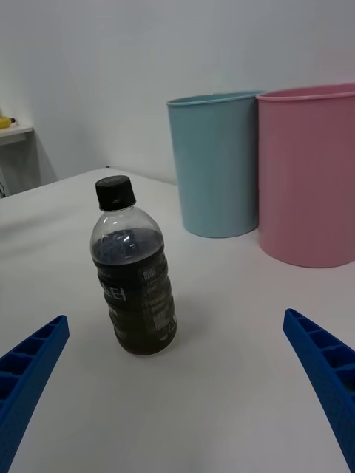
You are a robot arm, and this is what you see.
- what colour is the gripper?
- blue
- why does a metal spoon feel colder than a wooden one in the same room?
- Metal conducts heat away from your hand faster than wood does.
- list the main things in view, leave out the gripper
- drink bottle, two bins, white surface
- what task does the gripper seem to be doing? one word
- grasping
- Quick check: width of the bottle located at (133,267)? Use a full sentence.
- The breadth of the bottle located at (133,267) is about 64 mm.
